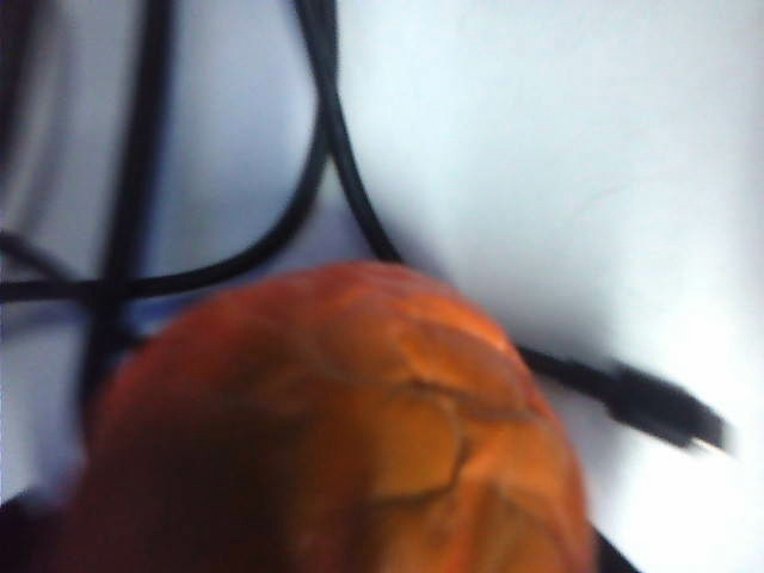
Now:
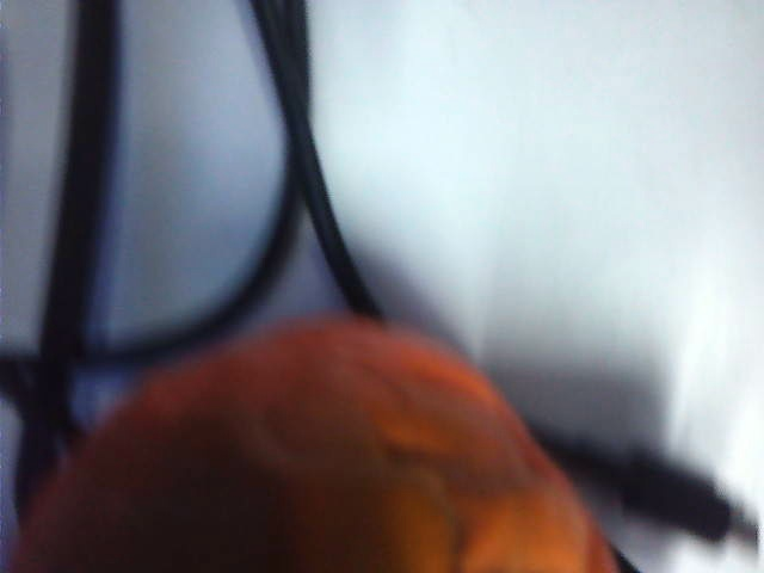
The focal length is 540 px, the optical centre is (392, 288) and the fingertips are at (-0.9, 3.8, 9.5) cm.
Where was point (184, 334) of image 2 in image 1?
[222, 273]
